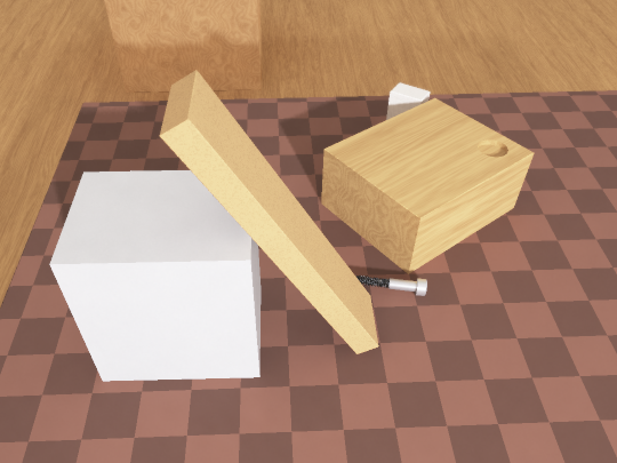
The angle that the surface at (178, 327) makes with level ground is 90 deg.
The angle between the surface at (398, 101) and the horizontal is 89 deg.
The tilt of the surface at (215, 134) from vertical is 31 deg.
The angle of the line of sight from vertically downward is 47 deg.
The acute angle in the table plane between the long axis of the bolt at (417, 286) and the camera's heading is 83 deg.
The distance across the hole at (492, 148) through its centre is 2.3 centimeters.
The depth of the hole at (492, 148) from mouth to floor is 0.5 centimeters.
